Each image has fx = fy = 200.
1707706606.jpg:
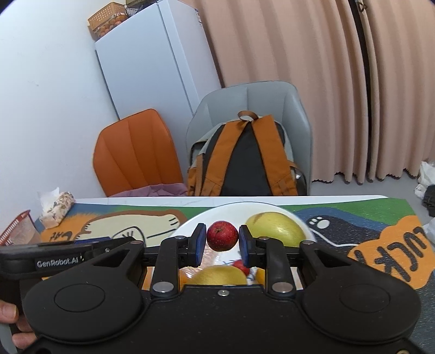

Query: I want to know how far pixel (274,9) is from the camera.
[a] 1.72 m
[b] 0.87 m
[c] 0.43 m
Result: [b]
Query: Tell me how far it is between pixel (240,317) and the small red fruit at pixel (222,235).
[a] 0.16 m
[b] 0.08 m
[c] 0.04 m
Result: [b]
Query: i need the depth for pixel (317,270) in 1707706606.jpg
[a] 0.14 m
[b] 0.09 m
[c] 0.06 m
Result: [c]
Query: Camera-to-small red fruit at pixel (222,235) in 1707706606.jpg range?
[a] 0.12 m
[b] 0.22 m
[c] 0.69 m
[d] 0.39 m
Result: [a]
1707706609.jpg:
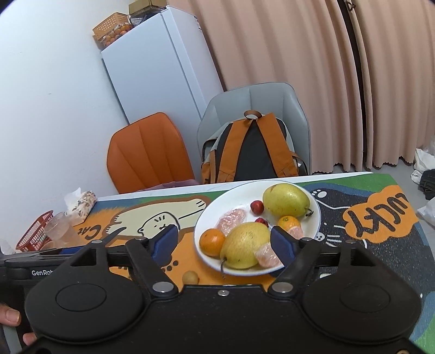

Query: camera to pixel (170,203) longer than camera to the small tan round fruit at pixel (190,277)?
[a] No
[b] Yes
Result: [b]
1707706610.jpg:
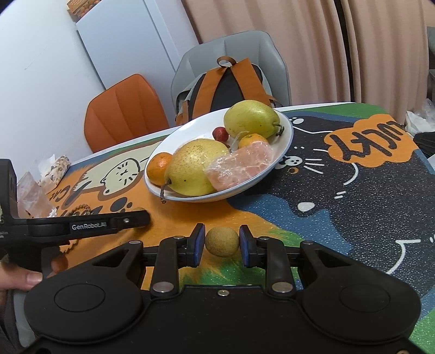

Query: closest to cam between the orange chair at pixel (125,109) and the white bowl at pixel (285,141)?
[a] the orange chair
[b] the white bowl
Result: [b]
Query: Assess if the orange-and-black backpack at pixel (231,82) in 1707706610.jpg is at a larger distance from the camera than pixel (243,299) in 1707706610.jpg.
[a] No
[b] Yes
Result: [b]
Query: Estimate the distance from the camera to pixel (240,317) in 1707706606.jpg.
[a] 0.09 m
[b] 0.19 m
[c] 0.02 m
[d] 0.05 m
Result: [d]
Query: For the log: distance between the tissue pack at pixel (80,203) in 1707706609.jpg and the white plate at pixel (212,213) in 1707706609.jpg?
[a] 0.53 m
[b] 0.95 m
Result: [a]
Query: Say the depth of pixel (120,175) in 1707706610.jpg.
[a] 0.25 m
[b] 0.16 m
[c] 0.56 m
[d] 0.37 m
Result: [d]
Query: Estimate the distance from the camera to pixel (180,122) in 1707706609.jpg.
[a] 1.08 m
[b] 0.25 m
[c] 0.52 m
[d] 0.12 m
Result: [a]
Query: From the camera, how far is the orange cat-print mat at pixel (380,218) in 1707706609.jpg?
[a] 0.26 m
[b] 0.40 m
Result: [a]
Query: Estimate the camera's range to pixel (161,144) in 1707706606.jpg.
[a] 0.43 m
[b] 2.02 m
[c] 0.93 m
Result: [c]
